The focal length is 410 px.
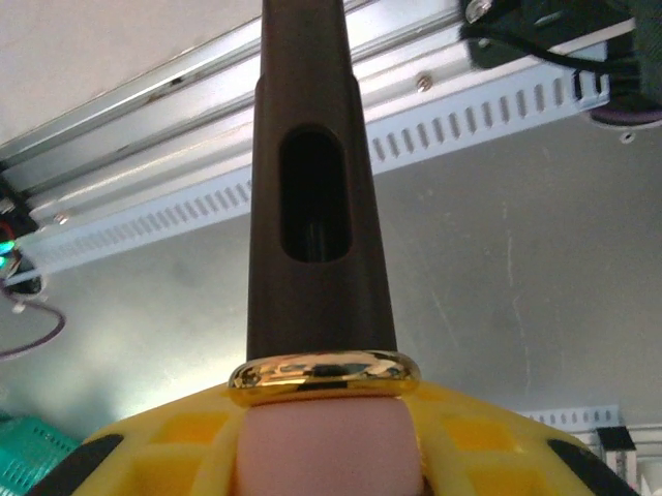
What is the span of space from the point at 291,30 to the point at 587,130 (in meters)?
0.246

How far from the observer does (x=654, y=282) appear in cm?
33.0

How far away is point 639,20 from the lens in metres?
0.141

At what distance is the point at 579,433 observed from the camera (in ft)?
1.541

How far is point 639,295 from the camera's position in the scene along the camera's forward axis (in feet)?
1.113

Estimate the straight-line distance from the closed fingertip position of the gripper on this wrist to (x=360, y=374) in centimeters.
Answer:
3.5

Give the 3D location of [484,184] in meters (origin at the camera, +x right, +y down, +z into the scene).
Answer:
(0.116, -0.047, 0.302)

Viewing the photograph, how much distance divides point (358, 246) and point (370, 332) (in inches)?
0.65

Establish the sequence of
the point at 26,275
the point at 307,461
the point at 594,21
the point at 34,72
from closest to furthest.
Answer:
the point at 307,461
the point at 594,21
the point at 34,72
the point at 26,275

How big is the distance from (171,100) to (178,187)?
0.075 m

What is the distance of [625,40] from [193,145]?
0.970 feet

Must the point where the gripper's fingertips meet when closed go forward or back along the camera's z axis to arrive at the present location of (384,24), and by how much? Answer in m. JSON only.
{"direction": "forward", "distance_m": 0.156}

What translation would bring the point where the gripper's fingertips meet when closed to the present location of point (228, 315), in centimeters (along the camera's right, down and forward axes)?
(-11.1, 4.0, 34.6)

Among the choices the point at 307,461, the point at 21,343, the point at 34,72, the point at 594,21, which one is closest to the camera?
the point at 307,461

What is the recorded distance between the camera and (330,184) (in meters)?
0.086

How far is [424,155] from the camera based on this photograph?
0.973ft

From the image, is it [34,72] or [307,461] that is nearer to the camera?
[307,461]

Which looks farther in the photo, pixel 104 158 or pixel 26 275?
pixel 26 275

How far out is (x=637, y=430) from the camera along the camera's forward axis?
0.448m

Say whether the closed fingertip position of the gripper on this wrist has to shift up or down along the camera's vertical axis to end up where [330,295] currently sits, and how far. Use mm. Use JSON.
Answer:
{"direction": "up", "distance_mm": 25}

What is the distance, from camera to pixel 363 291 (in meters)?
0.074

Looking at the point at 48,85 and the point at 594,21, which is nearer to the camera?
the point at 594,21

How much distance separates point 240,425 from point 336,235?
3.8cm

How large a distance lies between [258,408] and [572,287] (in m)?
0.358

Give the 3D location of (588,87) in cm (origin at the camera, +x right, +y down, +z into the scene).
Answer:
(16.2, -10.1, 25.2)

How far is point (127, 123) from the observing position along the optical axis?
0.319 metres

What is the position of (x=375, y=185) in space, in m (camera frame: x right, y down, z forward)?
(0.037, -0.049, 0.318)
